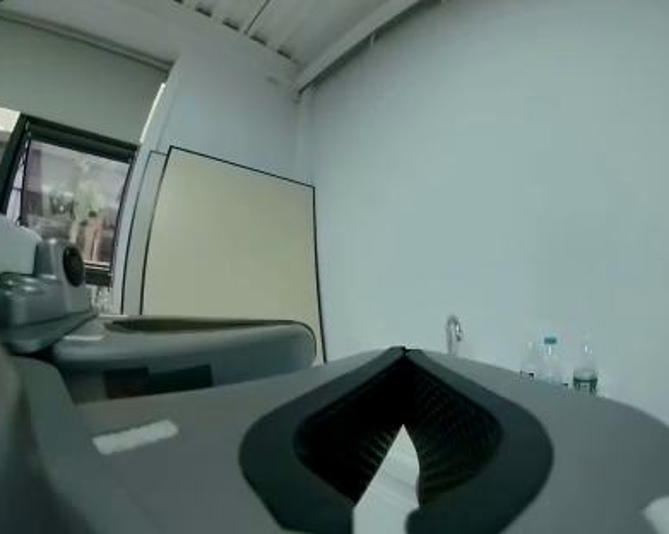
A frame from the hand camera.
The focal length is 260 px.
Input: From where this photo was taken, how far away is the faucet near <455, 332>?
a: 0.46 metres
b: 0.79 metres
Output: b
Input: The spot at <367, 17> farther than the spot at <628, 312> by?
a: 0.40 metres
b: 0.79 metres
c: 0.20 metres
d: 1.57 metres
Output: b
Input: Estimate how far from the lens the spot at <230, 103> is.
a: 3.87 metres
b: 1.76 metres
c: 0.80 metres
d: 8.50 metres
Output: b
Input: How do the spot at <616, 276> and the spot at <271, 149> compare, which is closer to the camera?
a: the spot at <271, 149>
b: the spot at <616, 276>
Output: b
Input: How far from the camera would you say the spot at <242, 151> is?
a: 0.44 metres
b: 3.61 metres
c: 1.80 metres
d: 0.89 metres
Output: c
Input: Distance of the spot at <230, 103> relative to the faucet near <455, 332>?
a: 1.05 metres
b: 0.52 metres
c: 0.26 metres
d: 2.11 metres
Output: d
